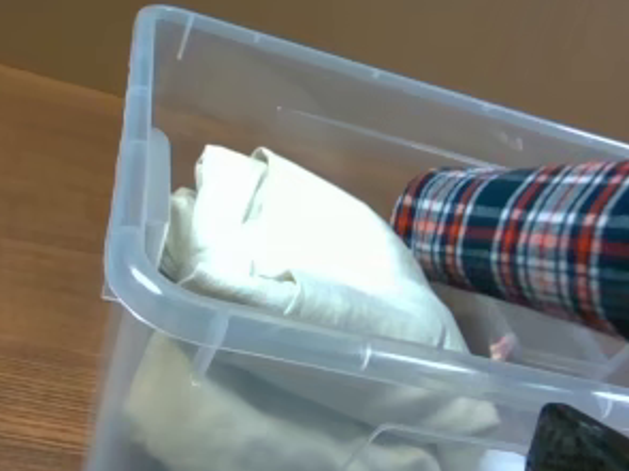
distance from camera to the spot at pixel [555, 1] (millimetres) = 617
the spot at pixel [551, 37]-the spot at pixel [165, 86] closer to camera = spot at pixel [165, 86]
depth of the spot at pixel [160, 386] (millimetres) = 208
